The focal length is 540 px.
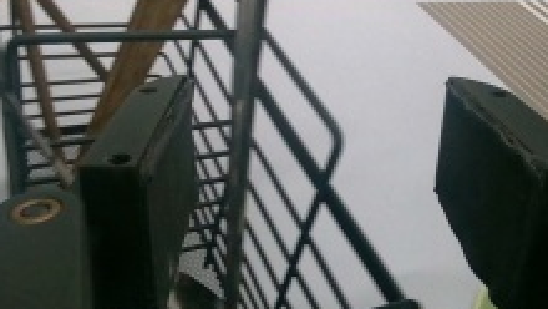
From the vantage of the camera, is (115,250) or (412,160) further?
(412,160)

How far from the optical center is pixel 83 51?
0.248 meters

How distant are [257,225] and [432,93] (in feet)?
0.708

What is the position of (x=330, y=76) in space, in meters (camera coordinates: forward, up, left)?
(0.434, 0.064, -0.045)

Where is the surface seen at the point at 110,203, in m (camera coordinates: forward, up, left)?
(0.078, -0.007, 0.023)

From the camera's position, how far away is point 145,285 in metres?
0.082

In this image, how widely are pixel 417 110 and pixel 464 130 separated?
1.098 feet

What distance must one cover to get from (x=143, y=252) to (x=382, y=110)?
0.352m

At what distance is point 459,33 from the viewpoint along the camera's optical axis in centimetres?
53.8

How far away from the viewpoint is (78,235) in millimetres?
70

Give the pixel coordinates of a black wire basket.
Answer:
[80,38]

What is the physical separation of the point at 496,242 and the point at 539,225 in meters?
0.011

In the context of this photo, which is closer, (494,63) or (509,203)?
(509,203)

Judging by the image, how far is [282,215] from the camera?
0.317 m

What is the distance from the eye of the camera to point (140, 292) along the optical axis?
0.083m

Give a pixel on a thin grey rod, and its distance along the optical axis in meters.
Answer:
[247,78], 0.167 meters

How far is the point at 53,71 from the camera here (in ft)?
1.221

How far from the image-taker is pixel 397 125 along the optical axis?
1.321 feet

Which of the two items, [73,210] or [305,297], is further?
[305,297]
